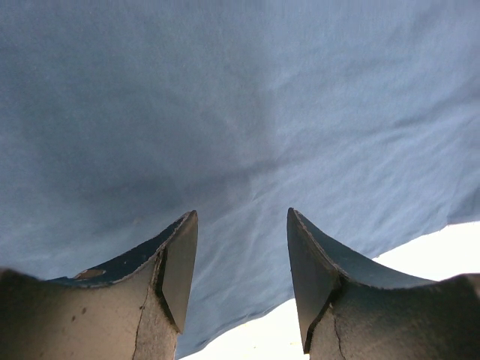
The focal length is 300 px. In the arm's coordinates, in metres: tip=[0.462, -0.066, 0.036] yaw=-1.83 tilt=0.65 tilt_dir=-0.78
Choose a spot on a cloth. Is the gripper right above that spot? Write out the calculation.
Cloth: pixel (148, 112)
Where the gripper would land: (228, 203)
Gap right in the image: about -0.039 m
Gap up in the image: about 0.052 m
Image right, in the arm's axes = (cos(yaw), sin(yaw)) = (cos(-1.83), sin(-1.83)) = (-0.256, -0.967)
Image up, in the arm's axes = (-sin(yaw), cos(yaw)) = (0.967, -0.256)
Move = gap right * image right + gap up * image up = -0.039 * (-0.256, -0.967) + 0.052 * (0.967, -0.256) = (0.060, 0.024) m
New position = tip + move = (0.462, -0.066) + (0.060, 0.024) = (0.522, -0.042) m
Length of the move = sqrt(0.060^2 + 0.024^2) = 0.065 m
Lined up (within 0.02 m)? 0.065 >= 0.02, so no
